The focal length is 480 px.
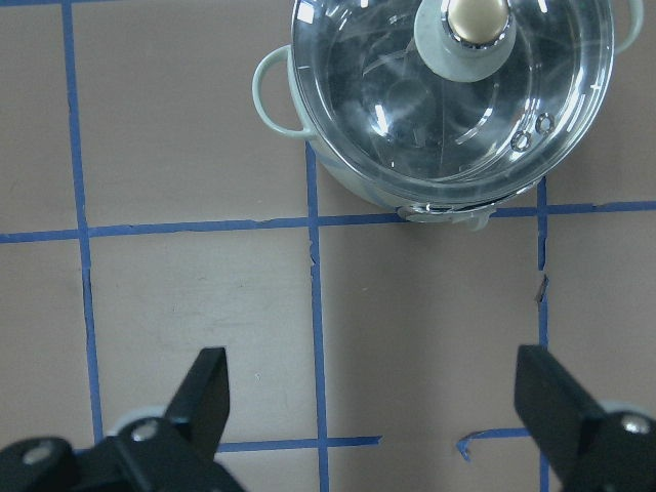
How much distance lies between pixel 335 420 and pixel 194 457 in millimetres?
447

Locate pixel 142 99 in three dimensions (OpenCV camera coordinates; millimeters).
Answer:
(-196, -146, 485)

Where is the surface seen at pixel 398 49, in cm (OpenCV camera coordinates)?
(5.5, -17.3, 42.5)

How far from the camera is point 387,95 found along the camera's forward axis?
0.422 meters

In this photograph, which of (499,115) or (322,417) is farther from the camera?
(322,417)

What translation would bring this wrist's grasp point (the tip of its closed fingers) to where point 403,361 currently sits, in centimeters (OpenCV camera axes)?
(5.9, 8.5, 34.7)

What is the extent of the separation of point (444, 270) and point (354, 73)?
0.218 m

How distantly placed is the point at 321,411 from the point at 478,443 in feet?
0.563

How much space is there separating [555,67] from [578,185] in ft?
0.509

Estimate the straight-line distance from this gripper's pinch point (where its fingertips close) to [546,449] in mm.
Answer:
58

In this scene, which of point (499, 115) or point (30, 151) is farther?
point (30, 151)

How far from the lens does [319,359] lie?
0.505m

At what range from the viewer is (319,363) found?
0.505 metres

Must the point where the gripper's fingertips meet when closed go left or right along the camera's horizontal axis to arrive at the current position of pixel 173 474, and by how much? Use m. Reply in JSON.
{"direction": "left", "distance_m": 0.039}

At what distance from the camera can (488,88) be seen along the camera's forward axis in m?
0.433

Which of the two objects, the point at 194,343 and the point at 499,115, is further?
the point at 194,343

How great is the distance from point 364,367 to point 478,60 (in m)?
0.322

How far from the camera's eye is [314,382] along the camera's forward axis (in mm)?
506

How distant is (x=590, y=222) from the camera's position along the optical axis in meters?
0.498

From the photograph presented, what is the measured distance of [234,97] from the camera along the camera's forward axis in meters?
0.486

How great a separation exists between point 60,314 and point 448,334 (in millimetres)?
405

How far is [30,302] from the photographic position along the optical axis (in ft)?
1.631

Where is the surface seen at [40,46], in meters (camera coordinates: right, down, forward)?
(-0.298, -0.199, 0.480)

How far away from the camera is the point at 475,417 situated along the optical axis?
1.676ft

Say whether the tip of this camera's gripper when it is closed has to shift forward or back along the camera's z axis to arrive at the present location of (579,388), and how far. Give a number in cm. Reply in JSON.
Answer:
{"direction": "back", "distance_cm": 4.2}
